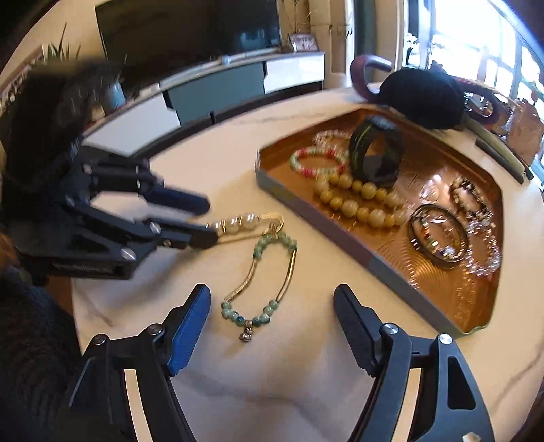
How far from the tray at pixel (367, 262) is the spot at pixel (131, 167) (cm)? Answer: 19.5 cm
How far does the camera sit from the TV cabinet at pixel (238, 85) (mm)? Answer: 971 mm
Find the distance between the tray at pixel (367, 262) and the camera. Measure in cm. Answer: 12.8 cm
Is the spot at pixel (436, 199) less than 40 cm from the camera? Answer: yes
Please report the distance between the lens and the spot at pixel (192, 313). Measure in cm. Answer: 8.9 cm
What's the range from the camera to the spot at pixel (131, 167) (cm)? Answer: 13.9 cm
